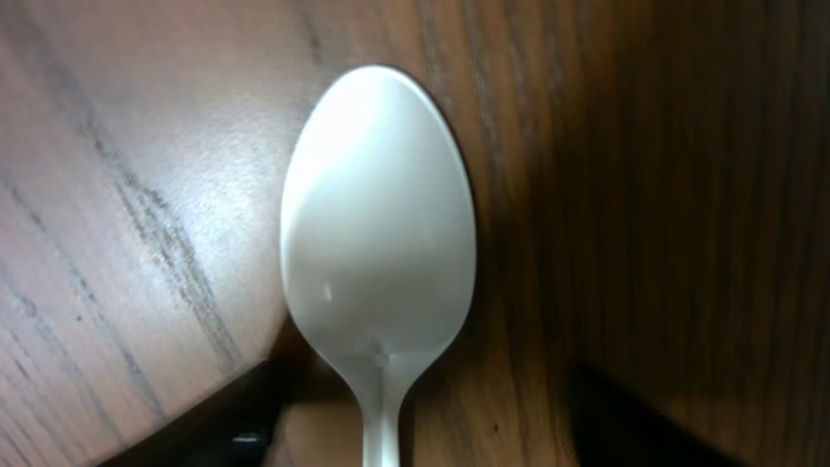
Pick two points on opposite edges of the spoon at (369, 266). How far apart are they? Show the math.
True size ~ 3.8 cm
Endpoints: (282, 266), (475, 266)
Size in the image = 475 - 282 = 193 px
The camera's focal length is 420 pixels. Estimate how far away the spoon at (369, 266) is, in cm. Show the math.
Depth = focal length * true size / size in the image = 420 * 3.8 / 193 = 8.3 cm
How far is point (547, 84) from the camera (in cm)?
7.4
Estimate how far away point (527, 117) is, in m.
0.076
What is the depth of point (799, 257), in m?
0.086
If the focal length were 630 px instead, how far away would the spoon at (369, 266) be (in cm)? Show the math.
Depth = focal length * true size / size in the image = 630 * 3.8 / 193 = 12.4 cm
